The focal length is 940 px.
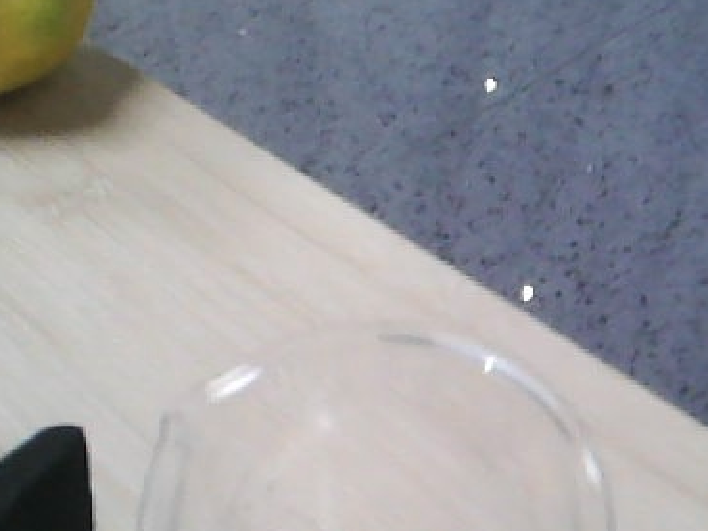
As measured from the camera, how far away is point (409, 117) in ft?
0.982

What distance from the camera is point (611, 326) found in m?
0.227

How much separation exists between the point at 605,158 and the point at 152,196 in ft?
0.447

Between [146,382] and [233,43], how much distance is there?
177mm

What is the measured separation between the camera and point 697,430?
0.590ft

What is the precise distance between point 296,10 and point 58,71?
0.107 meters

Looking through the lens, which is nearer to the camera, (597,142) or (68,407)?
(68,407)

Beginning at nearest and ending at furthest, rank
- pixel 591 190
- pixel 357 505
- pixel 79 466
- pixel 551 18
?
pixel 79 466 < pixel 357 505 < pixel 591 190 < pixel 551 18

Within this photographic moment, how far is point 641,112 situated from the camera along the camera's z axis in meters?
0.304

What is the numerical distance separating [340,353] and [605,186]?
0.379 feet

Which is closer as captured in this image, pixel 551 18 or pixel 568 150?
pixel 568 150

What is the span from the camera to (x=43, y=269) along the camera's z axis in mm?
216

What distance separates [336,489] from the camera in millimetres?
171

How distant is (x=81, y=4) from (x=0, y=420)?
0.386 ft

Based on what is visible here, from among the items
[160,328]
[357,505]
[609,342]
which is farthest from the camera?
[609,342]

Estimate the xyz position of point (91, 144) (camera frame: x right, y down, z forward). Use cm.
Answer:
(-6.9, -3.2, 25.3)

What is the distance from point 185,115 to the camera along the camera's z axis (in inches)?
10.38

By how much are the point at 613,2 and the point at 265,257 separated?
218mm

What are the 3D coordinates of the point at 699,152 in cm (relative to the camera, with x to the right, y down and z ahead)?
(10.8, -3.5, 28.6)

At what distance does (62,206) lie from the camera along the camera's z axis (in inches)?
9.19

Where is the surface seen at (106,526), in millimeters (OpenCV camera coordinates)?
(-42, 44, 167)

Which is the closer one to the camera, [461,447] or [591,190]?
[461,447]

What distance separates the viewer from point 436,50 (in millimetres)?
334
